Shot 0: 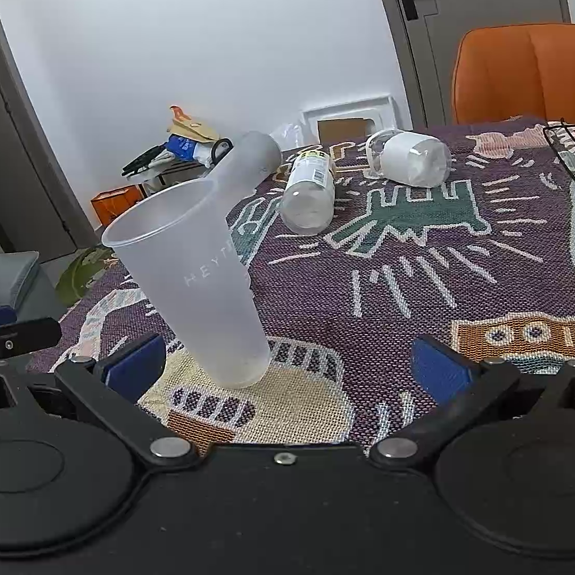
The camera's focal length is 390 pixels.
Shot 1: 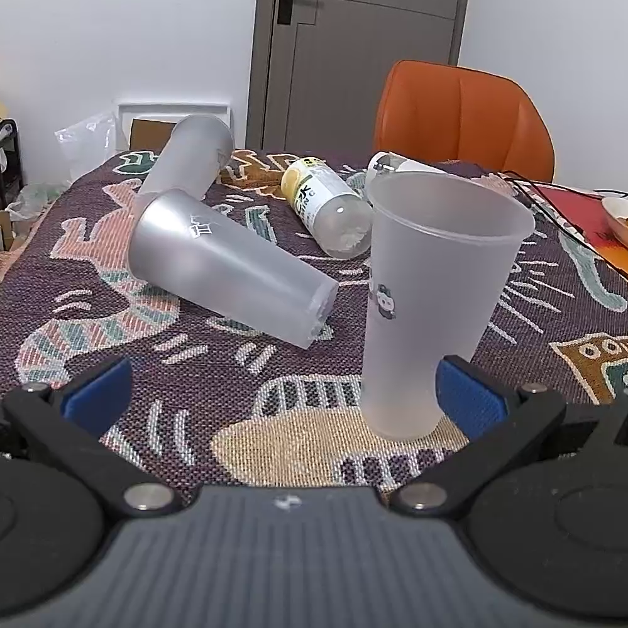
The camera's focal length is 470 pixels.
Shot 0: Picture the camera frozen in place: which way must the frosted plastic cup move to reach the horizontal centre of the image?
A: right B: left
A

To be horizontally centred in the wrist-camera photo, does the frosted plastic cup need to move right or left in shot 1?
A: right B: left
B

